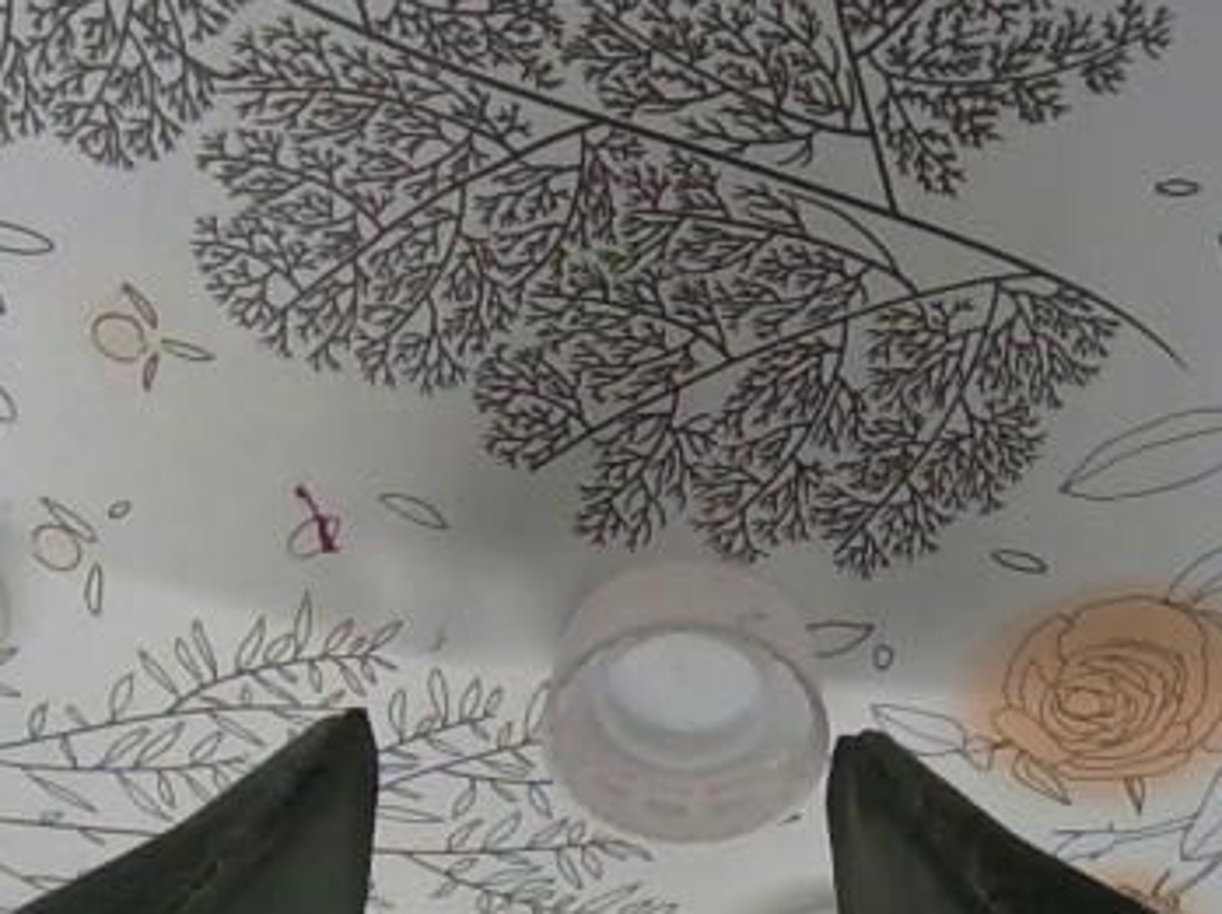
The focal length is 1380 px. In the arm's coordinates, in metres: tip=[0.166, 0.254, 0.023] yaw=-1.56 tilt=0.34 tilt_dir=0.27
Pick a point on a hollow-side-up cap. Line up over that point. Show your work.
Hollow-side-up cap: pixel (688, 695)
Spot straight below the gripper: (606, 715)
Offset right in the picture: about 0.009 m
Offset up in the picture: about 0.002 m
Picture right, in the arm's axes = (cos(yaw), sin(yaw)) = (cos(-1.56), sin(-1.56)) = (0.011, -1.000)
Picture up, in the arm's axes = (-sin(yaw), cos(yaw)) = (1.000, 0.011)
Move = offset right * picture right + offset up * picture up = 0.009 * (0.011, -1.000) + 0.002 * (1.000, 0.011) = (0.002, -0.009) m
Goal = tip + move = (0.166, 0.254) + (0.002, -0.009) = (0.168, 0.245) m
Distance to move = sqrt(0.002^2 + (-0.009)^2) = 0.009 m
Lined up before moving (within 0.02 m)? 0.009 < 0.02, so yes
